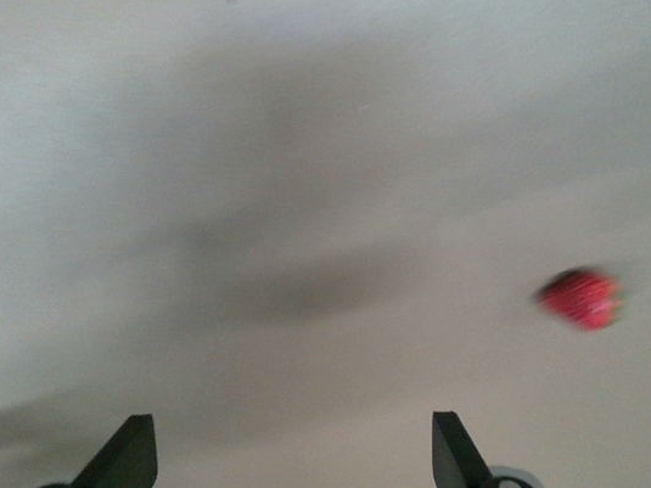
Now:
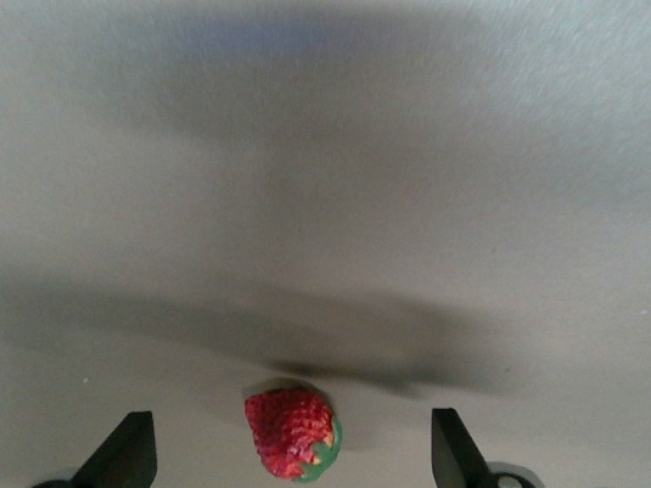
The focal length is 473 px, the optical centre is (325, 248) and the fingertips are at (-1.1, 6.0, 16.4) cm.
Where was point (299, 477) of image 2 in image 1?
[606, 323]
